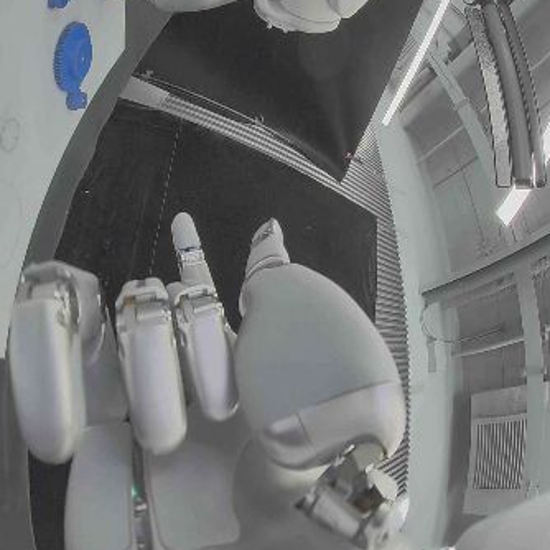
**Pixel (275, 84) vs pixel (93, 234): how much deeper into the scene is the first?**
32.9 centimeters

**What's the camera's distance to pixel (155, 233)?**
66.7 centimeters

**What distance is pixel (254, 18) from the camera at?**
67.7 centimeters

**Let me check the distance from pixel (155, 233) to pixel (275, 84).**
75.4 centimeters

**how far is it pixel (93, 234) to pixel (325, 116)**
112.2 centimeters

